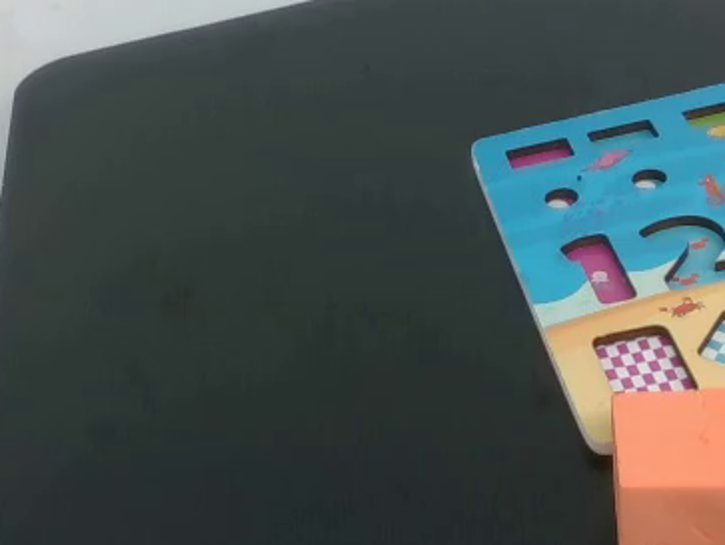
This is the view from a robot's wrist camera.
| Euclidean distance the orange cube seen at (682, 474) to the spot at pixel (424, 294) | 5.7 inches. |
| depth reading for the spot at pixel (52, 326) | 18.3 inches. |
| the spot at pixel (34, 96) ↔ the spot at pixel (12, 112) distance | 0.6 inches. |
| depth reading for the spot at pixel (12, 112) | 24.5 inches. |
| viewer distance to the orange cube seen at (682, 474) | 12.9 inches. |
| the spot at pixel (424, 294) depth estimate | 17.7 inches. |
